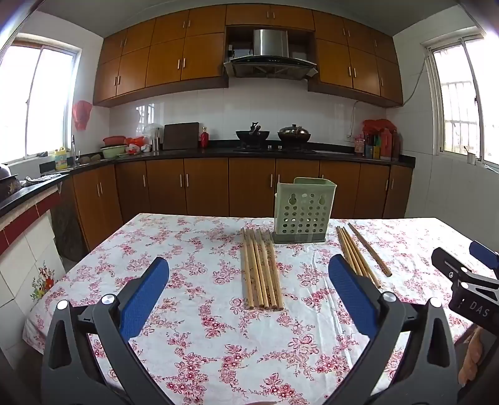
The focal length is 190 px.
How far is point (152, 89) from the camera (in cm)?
159.0
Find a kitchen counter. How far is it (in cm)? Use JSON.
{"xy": [218, 153], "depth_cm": 151.4}
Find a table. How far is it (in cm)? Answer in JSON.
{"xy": [199, 326], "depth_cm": 21.1}
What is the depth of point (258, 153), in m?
1.501
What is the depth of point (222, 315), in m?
0.236
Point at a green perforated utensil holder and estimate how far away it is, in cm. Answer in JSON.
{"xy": [301, 212], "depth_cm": 41.2}
